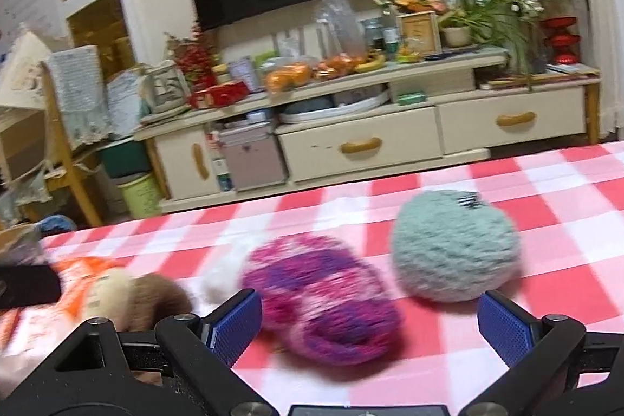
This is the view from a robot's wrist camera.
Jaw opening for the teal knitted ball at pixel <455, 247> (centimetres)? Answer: 7.6 cm
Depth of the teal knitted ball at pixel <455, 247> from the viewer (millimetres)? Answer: 218 mm
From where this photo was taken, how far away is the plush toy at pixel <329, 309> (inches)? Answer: 7.5 in
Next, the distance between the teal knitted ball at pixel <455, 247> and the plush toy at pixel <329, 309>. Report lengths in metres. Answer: 0.077 m
